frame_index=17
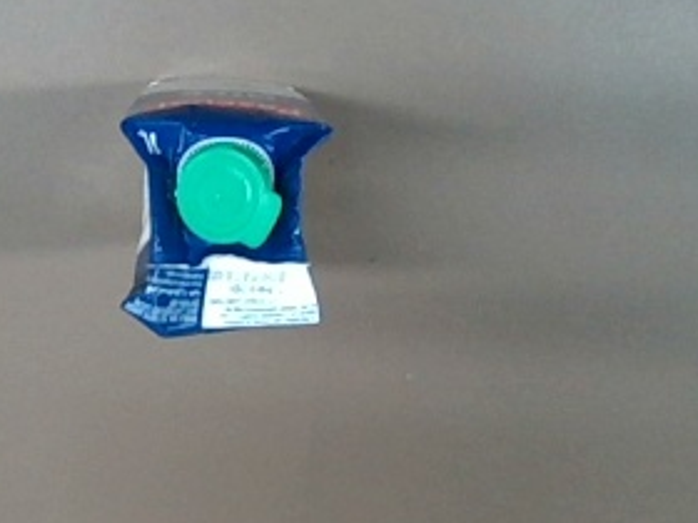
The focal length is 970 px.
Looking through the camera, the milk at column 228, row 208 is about 30.7 centimeters away.
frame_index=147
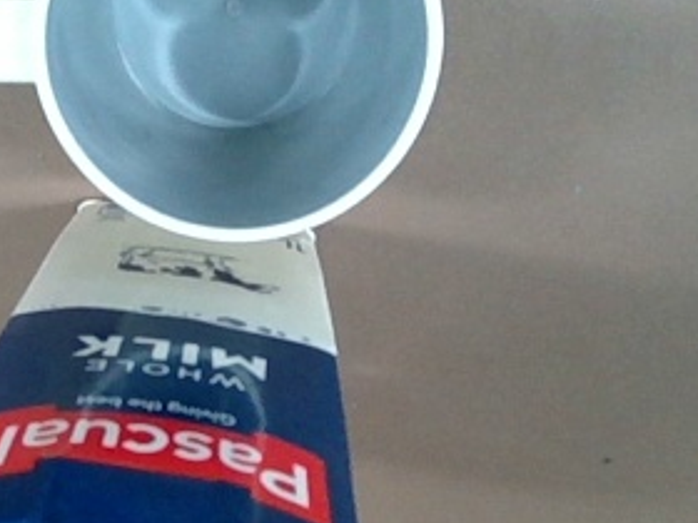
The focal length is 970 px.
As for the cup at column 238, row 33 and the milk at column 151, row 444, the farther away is the cup.
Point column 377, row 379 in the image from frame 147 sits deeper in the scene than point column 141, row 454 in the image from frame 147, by 18.3 centimeters.
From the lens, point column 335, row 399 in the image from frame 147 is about 18.1 centimeters away.
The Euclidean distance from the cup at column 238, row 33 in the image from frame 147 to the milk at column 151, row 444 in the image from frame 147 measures 16.6 centimeters.
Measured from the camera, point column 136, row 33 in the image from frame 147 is 27.8 centimeters away.
